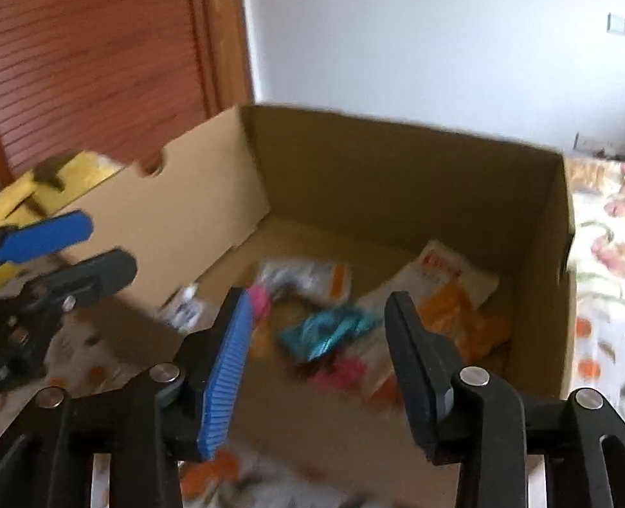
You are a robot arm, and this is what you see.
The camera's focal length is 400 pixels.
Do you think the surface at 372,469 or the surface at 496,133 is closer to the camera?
The surface at 372,469
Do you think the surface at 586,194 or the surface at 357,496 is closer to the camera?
The surface at 357,496
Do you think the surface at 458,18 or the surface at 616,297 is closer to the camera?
The surface at 616,297
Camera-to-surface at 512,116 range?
Around 65.2 inches
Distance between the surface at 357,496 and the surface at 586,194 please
Around 39.6 inches
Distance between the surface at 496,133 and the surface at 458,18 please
Around 23.4 inches
